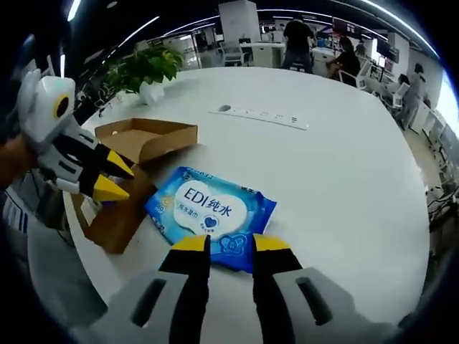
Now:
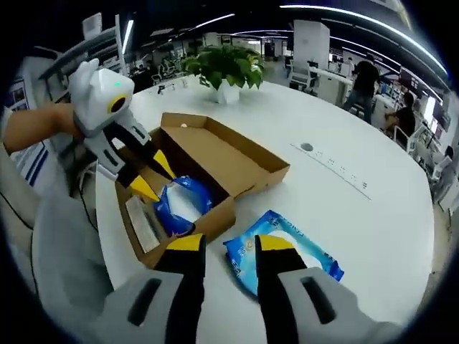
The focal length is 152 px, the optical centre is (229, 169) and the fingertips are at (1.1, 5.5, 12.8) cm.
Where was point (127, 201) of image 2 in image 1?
[81, 205]
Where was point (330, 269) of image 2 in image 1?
[257, 203]
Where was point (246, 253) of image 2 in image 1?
[164, 209]
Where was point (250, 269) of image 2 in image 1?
[172, 224]
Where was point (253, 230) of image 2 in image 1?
[166, 187]
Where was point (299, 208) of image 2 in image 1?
[215, 159]
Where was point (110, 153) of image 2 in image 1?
[65, 163]
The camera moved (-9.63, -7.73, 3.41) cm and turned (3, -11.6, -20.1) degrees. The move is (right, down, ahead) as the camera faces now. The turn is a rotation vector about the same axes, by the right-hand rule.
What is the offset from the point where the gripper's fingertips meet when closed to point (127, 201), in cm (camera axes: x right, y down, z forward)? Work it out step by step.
In image 1: (81, 205)
Lens distortion: too large to triangulate
Depth ≈ 22.4 cm
Right of the camera ≈ -18.6 cm
Down from the camera ≈ 5.9 cm
From the fingertips = (right, down, depth) - fingertips = (-18.6, 5.9, 22.4) - (1.1, 5.5, 12.8) = (-19.7, 0.4, 9.6) cm
Between the fingers? no
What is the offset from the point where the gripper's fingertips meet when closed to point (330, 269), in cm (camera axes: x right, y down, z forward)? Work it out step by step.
In image 1: (257, 203)
Lens distortion: too large to triangulate
Depth ≈ 14.7 cm
Right of the camera ≈ 14.8 cm
Down from the camera ≈ 14.7 cm
From the fingertips = (right, down, depth) - fingertips = (14.8, 14.7, 14.7) - (1.1, 5.5, 12.8) = (13.7, 9.2, 1.9) cm
Between the fingers? no
